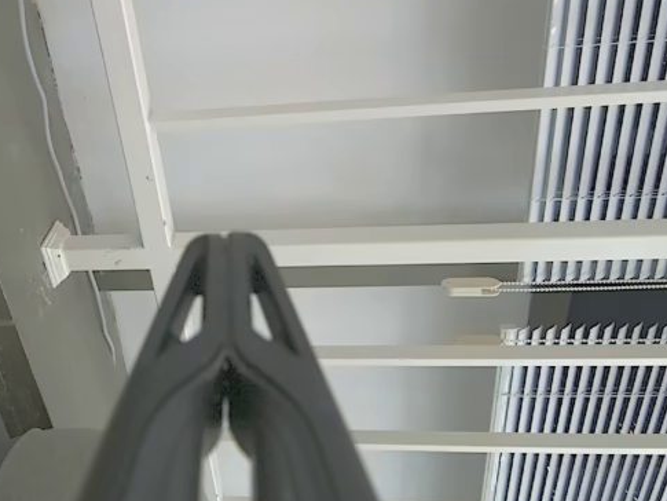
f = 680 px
pixel [447, 204] camera distance = 1.13 m
real distance pixel [655, 464] to pixel [216, 154] = 0.89 m
pixel [498, 494] depth from viewpoint = 1.29 m
straight-line distance pixel [398, 196] to pixel [498, 494] = 0.58 m
pixel [424, 325] camera range = 1.24 m
which nearer pixel [469, 461] or pixel [216, 154] = pixel [216, 154]
